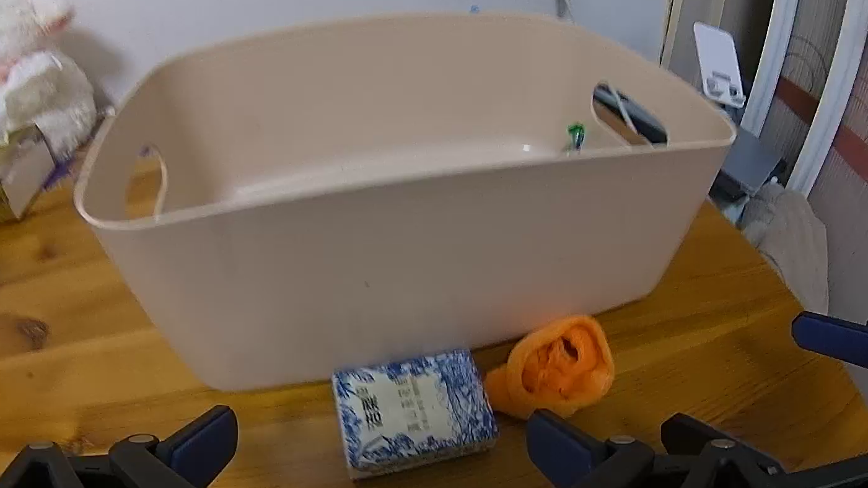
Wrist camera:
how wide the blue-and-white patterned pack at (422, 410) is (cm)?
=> I'd say 6.1 centimetres.
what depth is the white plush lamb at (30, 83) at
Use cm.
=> Depth: 33.6 centimetres.
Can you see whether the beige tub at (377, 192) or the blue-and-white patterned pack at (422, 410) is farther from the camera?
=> That's the blue-and-white patterned pack.
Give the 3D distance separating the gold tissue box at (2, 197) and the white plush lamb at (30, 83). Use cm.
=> The distance is about 13.1 centimetres.
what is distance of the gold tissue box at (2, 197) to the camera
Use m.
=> Roughly 0.320 metres.
